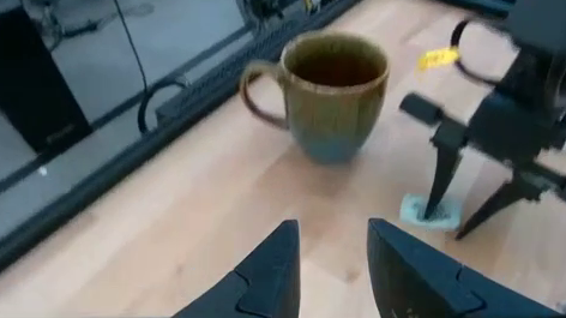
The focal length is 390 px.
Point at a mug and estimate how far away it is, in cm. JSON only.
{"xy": [330, 73], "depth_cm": 42.2}
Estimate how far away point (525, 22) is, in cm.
26.0
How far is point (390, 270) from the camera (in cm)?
8.6
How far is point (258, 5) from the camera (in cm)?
182.8
